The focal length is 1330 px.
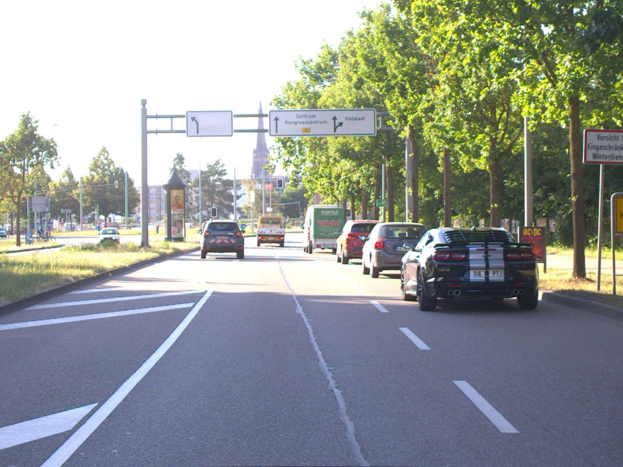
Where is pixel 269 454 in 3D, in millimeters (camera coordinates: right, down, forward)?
(-272, 1425, 8668)

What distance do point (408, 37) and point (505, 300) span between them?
27.8m

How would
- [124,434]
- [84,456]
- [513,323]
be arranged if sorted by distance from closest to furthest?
[84,456], [124,434], [513,323]

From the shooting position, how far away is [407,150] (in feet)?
217

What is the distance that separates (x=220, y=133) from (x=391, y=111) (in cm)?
804

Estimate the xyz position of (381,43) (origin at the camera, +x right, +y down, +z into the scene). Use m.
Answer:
(2.93, -7.88, 55.66)

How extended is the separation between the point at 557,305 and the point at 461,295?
1.70 metres

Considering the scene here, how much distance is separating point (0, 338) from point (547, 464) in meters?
10.0

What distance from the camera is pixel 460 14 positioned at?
30.8 meters

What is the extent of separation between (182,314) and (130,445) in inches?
469

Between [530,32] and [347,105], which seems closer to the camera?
[530,32]

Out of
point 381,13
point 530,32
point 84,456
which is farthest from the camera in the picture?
point 381,13

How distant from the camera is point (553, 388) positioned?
39.4ft

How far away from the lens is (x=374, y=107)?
62383mm

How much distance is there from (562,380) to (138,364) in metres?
4.30

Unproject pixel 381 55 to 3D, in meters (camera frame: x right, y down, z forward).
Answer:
(2.90, -7.29, 55.09)

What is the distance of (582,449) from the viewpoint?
894cm

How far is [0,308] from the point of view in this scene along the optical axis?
19.8m

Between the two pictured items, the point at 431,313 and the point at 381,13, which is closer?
the point at 431,313

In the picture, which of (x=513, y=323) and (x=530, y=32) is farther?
(x=530, y=32)

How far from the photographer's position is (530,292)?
20.2 meters

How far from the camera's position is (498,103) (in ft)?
121

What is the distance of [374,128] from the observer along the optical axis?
6218 centimetres
